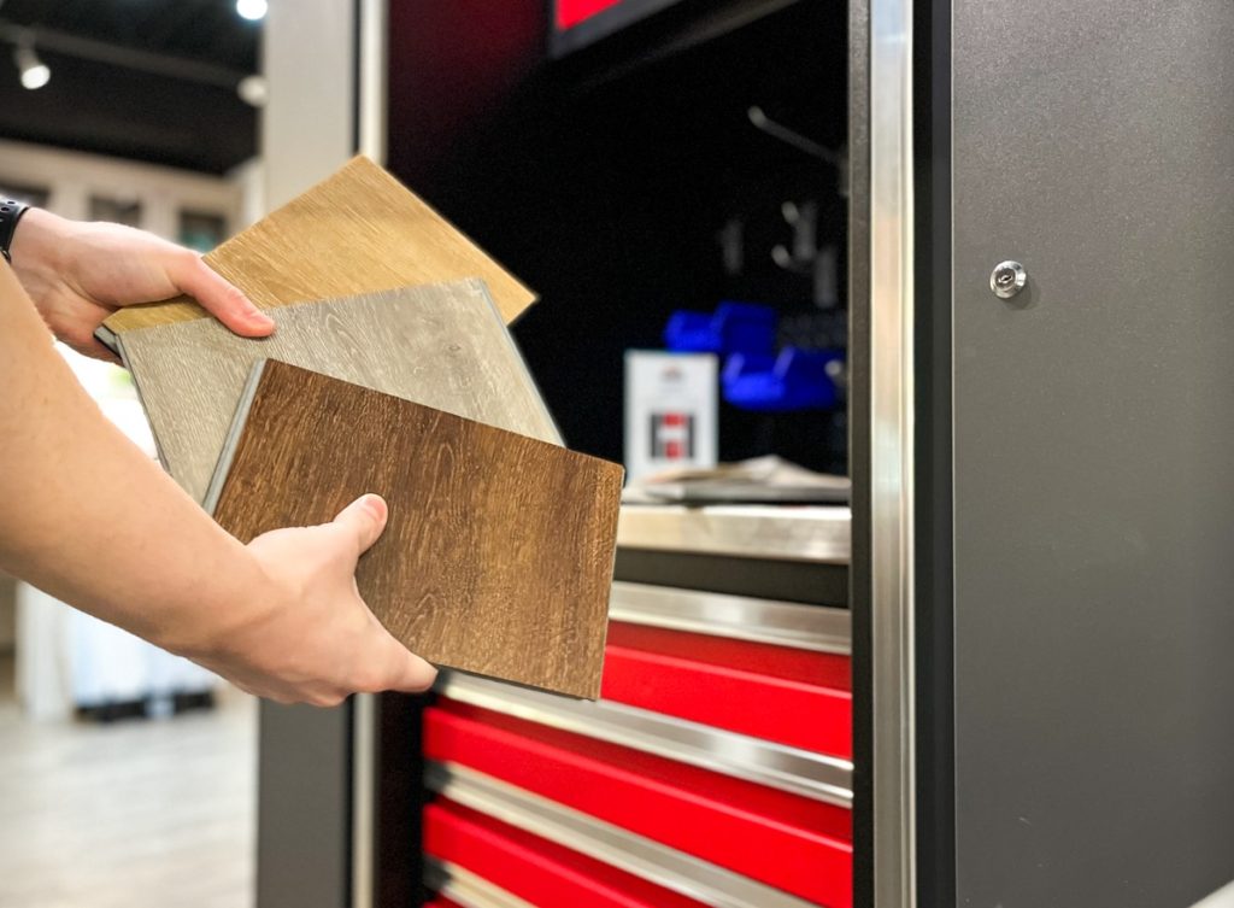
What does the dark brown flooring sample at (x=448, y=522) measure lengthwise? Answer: 0.199 m
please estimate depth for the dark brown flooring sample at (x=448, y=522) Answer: 0.736 m
